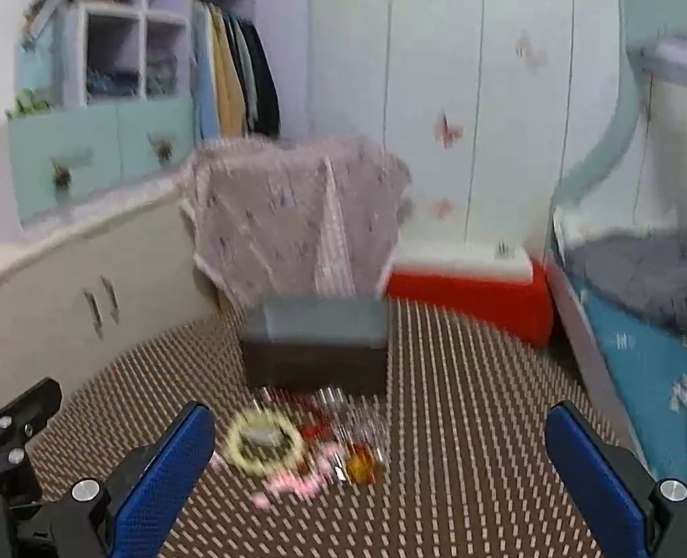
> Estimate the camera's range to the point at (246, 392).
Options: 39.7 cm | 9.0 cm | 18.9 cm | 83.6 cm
39.7 cm
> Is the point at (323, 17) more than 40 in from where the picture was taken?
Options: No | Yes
Yes
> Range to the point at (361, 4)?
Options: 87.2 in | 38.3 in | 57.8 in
57.8 in
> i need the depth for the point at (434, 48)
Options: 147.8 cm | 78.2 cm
147.8 cm
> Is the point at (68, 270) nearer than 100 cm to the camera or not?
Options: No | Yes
Yes
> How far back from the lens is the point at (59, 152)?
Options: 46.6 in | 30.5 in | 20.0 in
30.5 in
